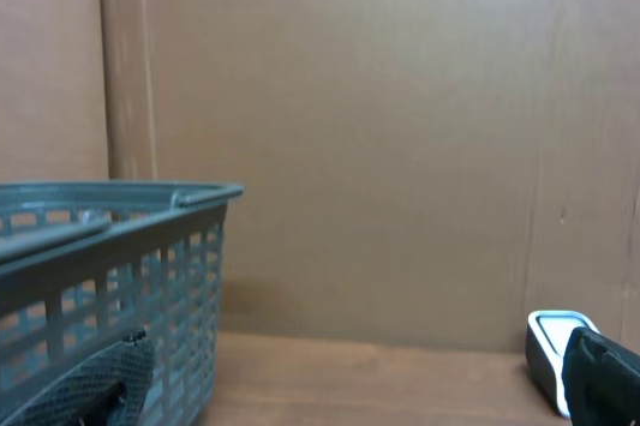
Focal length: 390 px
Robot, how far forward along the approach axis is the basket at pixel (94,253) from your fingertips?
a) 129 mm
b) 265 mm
a
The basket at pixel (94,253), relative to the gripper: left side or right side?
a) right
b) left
b
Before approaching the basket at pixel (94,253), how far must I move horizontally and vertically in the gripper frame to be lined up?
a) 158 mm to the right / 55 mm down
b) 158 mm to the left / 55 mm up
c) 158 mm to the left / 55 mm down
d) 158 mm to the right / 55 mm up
c
